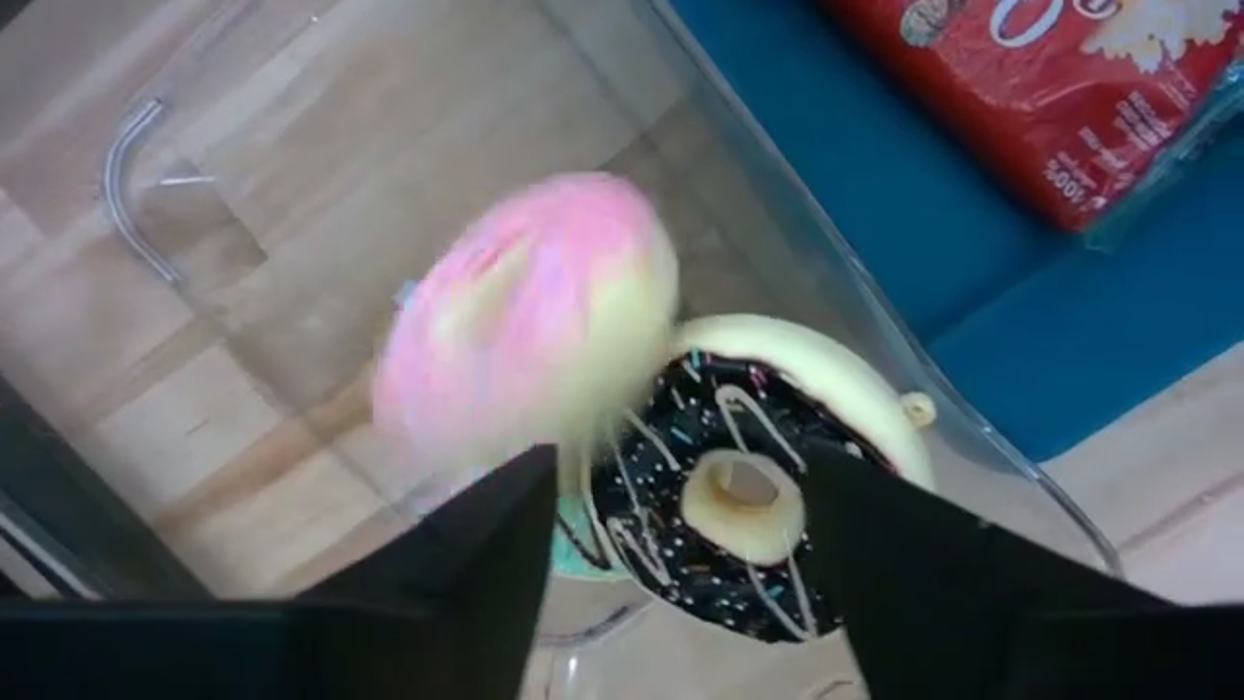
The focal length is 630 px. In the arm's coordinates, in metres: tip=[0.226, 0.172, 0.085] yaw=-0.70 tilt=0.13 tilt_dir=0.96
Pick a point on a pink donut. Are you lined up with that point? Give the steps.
Pink donut: pixel (525, 319)
Where the gripper would land: (675, 415)
Gap right in the picture ≈ -0.030 m
Gap up in the picture ≈ 0.023 m
Picture right, in the arm's axes = (cos(yaw), sin(yaw)) = (cos(-0.70), sin(-0.70)) = (0.765, -0.644)
Picture up, in the arm's axes = (-sin(yaw), cos(yaw)) = (0.644, 0.765)
Move = gap right * picture right + gap up * picture up = -0.030 * (0.765, -0.644) + 0.023 * (0.644, 0.765) = (-0.008, 0.037) m
Target = tip + move = (0.226, 0.172) + (-0.008, 0.037) = (0.218, 0.209) m
Length of the move = sqrt((-0.008)^2 + 0.037^2) = 0.038 m
Lined up (within 0.02 m)? 0.038 >= 0.02, so no
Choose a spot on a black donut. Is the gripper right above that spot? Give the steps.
Black donut: pixel (729, 508)
Where the gripper would land: (675, 415)
Gap right in the picture ≈ 0.013 m
Gap up in the picture ≈ -0.025 m
Picture right, in the arm's axes = (cos(yaw), sin(yaw)) = (cos(-0.70), sin(-0.70)) = (0.765, -0.644)
Picture up, in the arm's axes = (-sin(yaw), cos(yaw)) = (0.644, 0.765)
Move = gap right * picture right + gap up * picture up = 0.013 * (0.765, -0.644) + (-0.025) * (0.644, 0.765) = (-0.006, -0.027) m
Target = tip + move = (0.226, 0.172) + (-0.006, -0.027) = (0.220, 0.145) m
Length of the move = sqrt((-0.006)^2 + (-0.027)^2) = 0.028 m
Lined up (within 0.02 m)? 0.028 >= 0.02, so no
